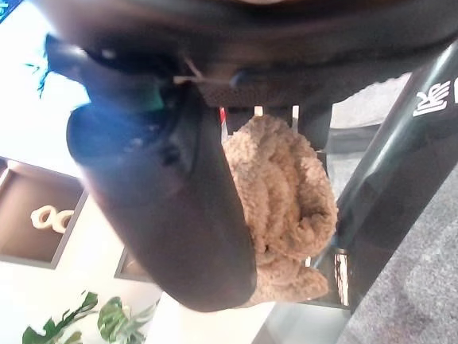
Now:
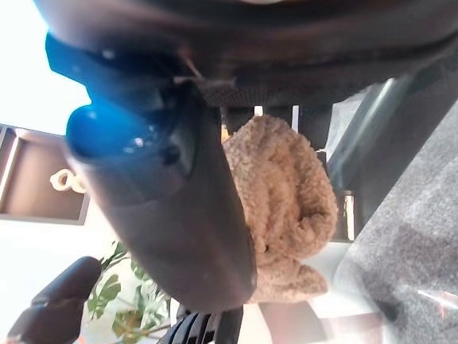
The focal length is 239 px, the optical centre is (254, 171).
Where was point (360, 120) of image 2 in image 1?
[359, 176]
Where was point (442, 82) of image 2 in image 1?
[443, 143]
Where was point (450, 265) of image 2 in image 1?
out of view
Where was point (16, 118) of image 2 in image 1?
[11, 150]
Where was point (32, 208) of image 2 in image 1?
[5, 245]
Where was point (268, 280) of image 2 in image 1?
moved
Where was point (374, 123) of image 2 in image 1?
[373, 180]
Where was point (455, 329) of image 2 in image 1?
out of view
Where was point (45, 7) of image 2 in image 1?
on the gripper
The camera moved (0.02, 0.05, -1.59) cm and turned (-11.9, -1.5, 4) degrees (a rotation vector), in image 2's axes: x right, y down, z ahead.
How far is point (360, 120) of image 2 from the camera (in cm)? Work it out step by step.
Same point in image 1: (359, 176)
Lens distortion: small
Without the rotation = (359, 176) rotated by (11.9, 1.5, -4) degrees = (367, 118)
Shift in x = 367 - 360 = 7 px, too small to triangulate
Estimated depth ≈ 26.1 cm
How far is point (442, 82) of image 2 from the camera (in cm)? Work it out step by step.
Same point in image 1: (443, 143)
Lens distortion: small
Without the rotation = (443, 143) rotated by (11.9, 1.5, -4) degrees = (460, 75)
Shift in x = 460 - 442 = 18 px
Pixels from centre = 460 - 254 = 206 px
Depth = (focal length × move right - pixels from centre × move ahead) / shift = (239 × 0.02 - 206 × (-1.59)) / 18 = (4.78 - (-327.54)) / 18 = 332.32 / 18 = 18.5 cm
